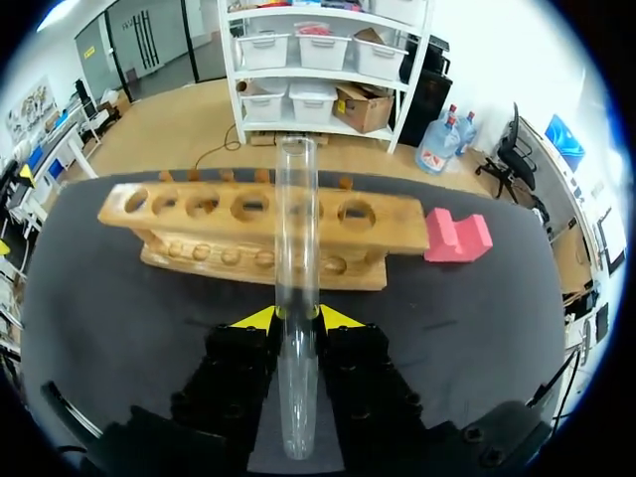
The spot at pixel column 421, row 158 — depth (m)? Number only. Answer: 1.345
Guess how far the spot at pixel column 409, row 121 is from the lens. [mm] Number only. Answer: 1330
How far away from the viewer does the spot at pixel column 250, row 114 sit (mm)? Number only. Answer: 1256
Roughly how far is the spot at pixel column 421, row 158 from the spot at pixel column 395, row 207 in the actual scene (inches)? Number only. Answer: 62.2
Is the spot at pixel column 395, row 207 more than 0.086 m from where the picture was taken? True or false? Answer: true
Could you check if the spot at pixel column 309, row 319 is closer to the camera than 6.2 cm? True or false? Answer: false
